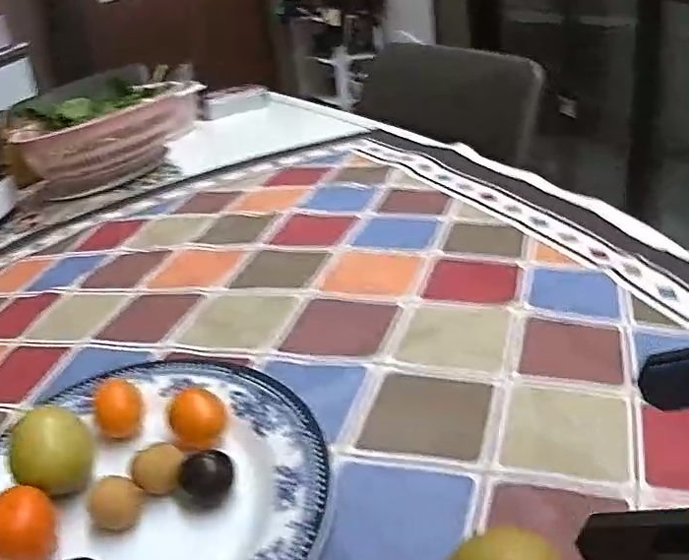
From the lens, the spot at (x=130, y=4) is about 209.7 cm away.
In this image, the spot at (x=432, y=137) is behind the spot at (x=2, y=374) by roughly 43.2 cm.
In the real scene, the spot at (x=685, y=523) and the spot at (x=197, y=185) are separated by 68.4 cm, point to point.
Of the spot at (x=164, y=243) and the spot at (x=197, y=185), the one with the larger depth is the spot at (x=197, y=185).
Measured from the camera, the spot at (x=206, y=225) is 58.8 cm away.
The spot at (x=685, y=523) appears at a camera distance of 10.0 cm.
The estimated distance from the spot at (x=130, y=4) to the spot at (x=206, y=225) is 196.4 cm.
